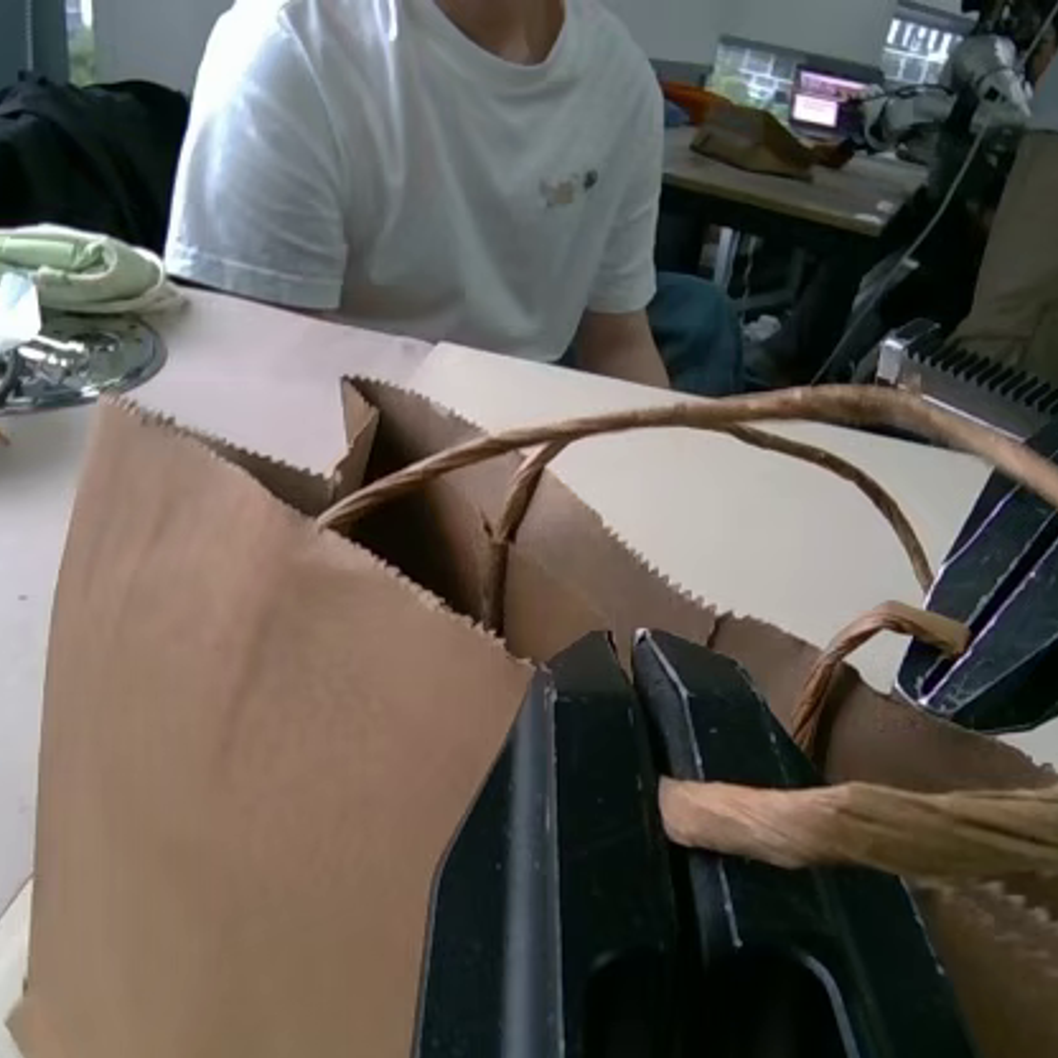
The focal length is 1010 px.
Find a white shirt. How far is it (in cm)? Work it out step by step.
Pixel: (418, 153)
Opposite edges: (183, 153), (657, 187)
Span in pixels = sqrt((657 - 183)^2 + (187 - 153)^2) = 475 px
True span ≈ 39.5 cm
Distance = focal length * true span / span in pixels = 1010 * 39.5 / 475 = 84.0 cm
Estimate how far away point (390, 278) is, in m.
0.831
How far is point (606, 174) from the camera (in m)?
0.848
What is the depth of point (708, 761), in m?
0.069
